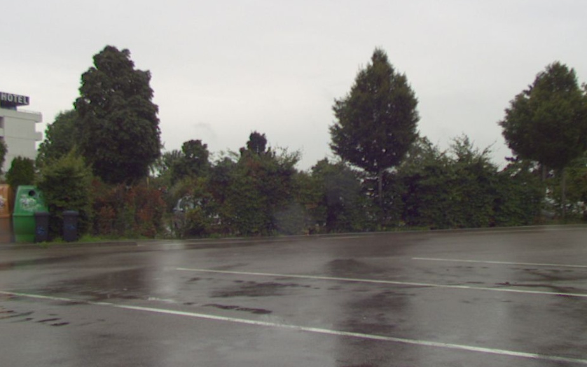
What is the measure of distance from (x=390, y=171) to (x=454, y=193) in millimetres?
2501

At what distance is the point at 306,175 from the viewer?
22972mm

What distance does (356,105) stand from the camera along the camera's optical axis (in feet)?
74.3

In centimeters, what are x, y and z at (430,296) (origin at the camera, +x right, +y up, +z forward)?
(193, -154, 895)

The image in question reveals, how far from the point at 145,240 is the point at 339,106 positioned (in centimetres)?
873

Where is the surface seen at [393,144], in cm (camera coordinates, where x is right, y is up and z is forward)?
(373, 140, 2372)

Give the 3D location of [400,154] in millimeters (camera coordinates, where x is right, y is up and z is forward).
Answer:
(3897, 1017, 23062)

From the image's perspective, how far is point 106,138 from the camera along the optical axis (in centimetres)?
2264

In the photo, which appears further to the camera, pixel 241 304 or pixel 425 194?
pixel 425 194

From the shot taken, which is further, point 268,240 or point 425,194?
point 425,194

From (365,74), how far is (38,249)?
41.9 ft

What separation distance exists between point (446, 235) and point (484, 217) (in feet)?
5.15

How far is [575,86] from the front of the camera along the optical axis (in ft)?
82.6

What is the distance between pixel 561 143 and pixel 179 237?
14.6m

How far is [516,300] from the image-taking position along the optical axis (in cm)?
835

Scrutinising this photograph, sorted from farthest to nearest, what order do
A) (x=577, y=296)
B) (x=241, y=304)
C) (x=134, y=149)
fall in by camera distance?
(x=134, y=149)
(x=241, y=304)
(x=577, y=296)

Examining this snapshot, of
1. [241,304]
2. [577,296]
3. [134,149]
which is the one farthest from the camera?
[134,149]

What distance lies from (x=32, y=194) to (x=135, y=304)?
602 cm

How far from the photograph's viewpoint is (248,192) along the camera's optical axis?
2189 centimetres

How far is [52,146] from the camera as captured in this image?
202ft

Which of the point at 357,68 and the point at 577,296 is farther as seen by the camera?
the point at 357,68

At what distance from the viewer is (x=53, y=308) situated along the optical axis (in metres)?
18.8

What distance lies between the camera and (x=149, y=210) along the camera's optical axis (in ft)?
71.6
